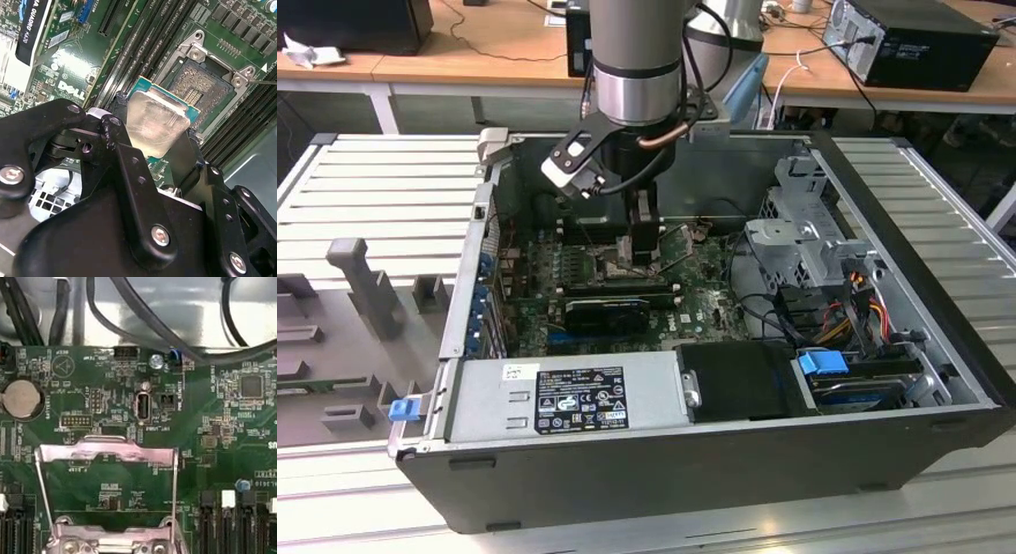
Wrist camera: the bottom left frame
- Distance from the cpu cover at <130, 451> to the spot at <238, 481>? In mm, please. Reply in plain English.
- The spot at <238, 481> and the cpu cover at <130, 451> are 60 mm apart.
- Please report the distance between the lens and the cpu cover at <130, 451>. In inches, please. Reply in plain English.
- Looking through the camera, the cpu cover at <130, 451> is about 8.9 in away.
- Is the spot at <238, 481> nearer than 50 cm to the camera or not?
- yes
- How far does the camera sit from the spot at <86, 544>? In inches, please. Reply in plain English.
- In camera coordinates, the spot at <86, 544> has a depth of 8.6 in.
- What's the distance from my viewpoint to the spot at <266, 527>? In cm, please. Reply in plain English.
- The camera sees the spot at <266, 527> at a depth of 20.8 cm.
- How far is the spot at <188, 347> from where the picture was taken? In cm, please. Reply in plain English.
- Seen from the camera, the spot at <188, 347> lies at a depth of 20.9 cm.
